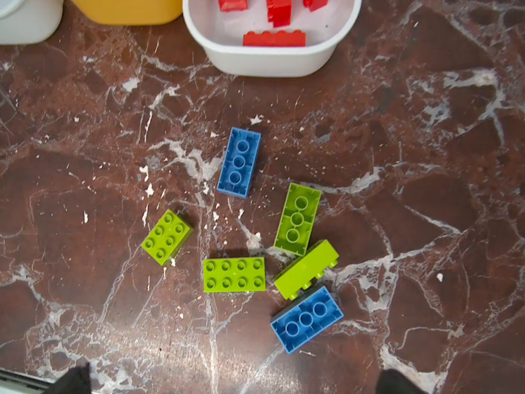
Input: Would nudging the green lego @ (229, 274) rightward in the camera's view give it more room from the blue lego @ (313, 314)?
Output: no
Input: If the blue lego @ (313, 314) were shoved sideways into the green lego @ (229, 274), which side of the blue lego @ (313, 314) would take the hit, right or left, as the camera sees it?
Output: left
